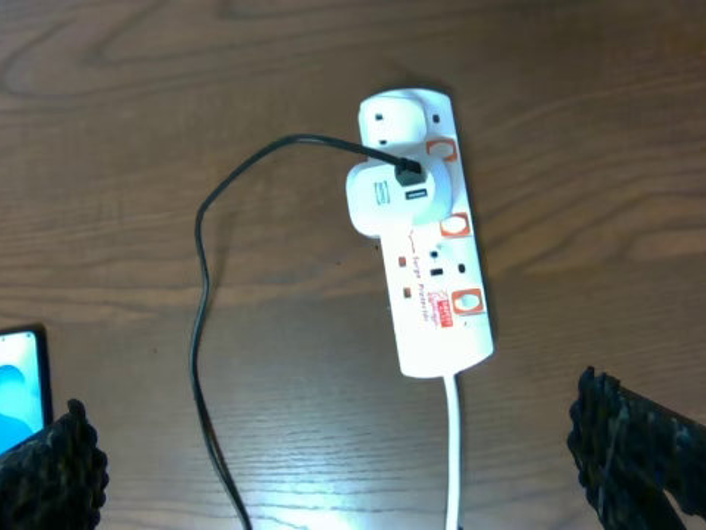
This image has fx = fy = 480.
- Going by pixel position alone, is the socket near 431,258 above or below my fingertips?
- The socket near 431,258 appears above the fingertips in the photo.
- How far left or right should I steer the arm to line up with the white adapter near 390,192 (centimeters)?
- 4.5 centimeters to the right, more or less.
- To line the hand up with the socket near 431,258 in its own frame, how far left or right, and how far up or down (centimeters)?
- You'd move 7.7 centimeters to the right and 6.4 centimeters down.
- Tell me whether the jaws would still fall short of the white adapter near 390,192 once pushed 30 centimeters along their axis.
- Nope
